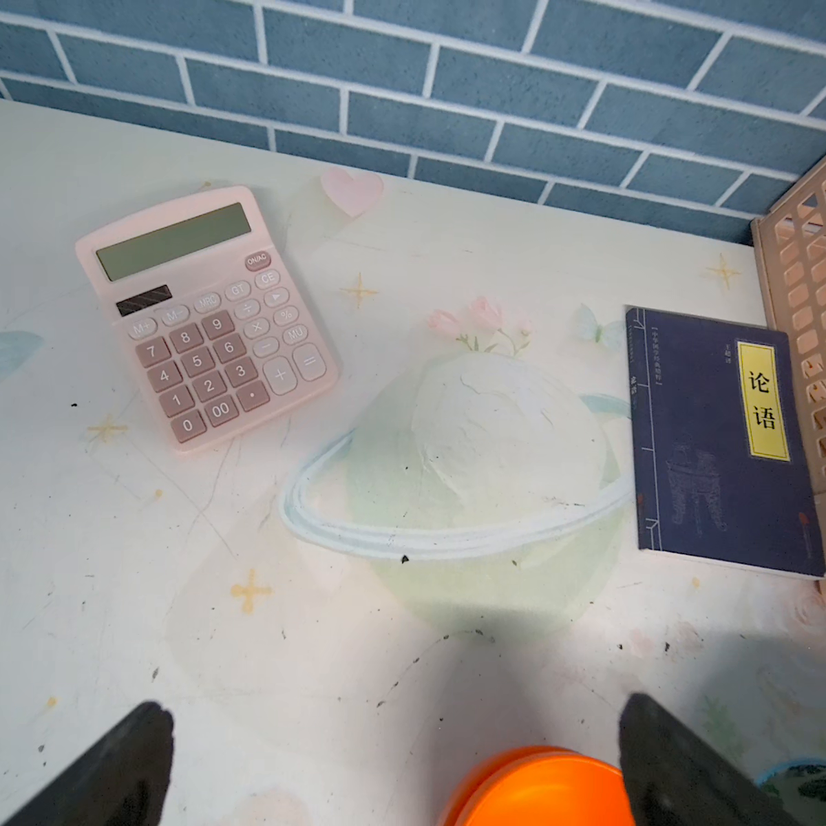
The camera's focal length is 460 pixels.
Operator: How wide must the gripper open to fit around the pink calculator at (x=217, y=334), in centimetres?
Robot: 12 centimetres
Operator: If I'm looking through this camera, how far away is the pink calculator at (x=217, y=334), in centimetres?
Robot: 30 centimetres
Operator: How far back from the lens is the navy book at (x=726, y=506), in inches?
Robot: 13 inches
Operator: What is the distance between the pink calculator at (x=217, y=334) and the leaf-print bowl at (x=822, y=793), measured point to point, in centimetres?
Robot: 42 centimetres
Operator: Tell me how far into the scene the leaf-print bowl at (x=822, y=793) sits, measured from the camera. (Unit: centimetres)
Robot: 25 centimetres
